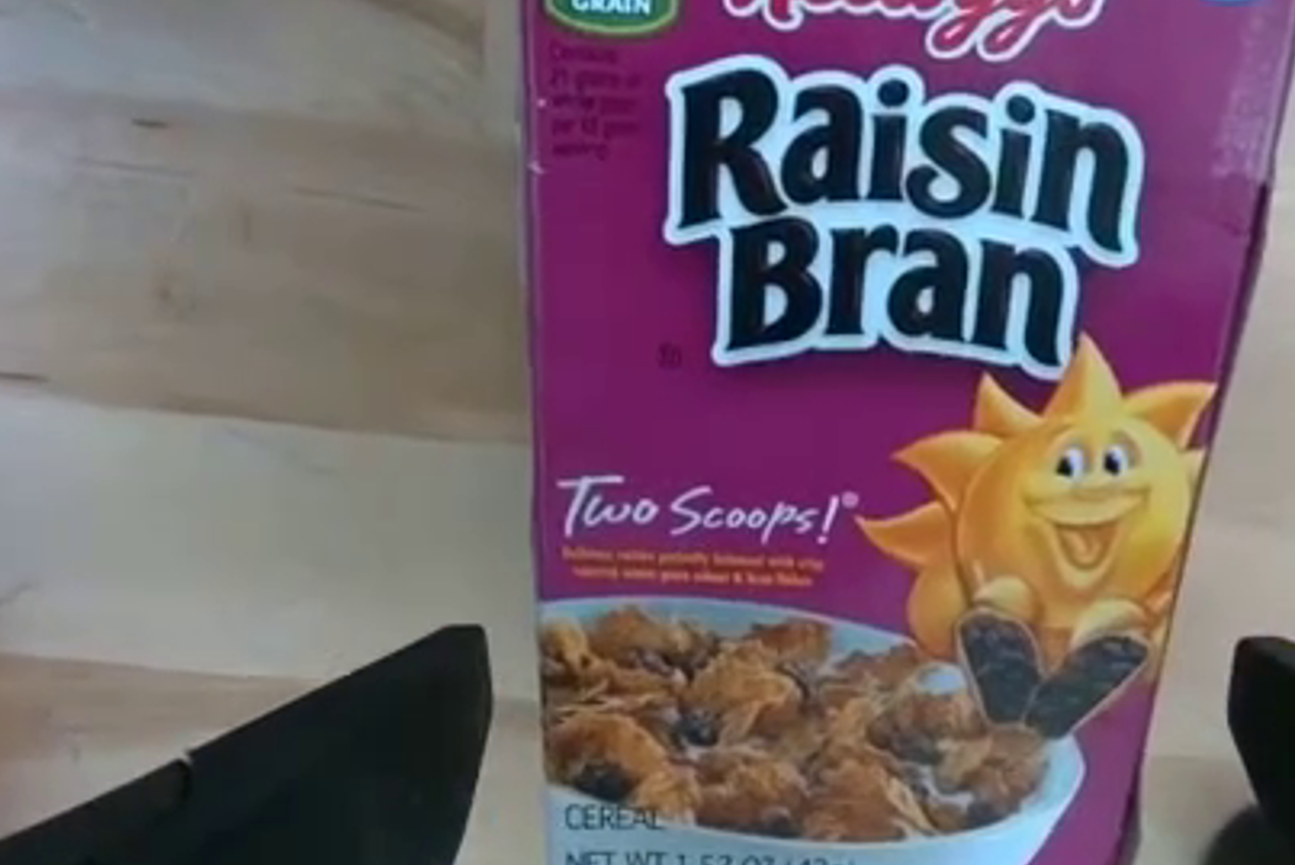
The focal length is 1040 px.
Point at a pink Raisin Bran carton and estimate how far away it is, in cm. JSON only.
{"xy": [901, 114], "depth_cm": 9.9}
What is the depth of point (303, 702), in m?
0.087
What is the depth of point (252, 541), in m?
0.160
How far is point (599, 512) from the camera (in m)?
0.114
